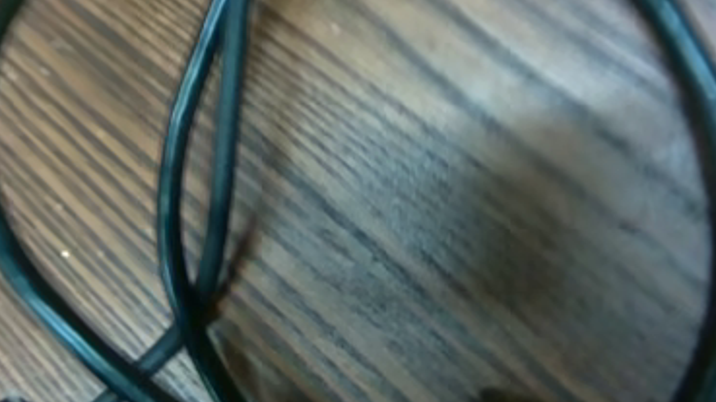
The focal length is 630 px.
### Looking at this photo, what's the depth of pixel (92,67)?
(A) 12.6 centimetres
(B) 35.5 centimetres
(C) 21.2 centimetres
A

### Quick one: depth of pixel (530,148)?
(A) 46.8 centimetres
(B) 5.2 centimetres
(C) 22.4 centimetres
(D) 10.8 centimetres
D

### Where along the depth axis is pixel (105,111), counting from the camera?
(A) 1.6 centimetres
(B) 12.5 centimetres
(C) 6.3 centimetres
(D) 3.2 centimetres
B

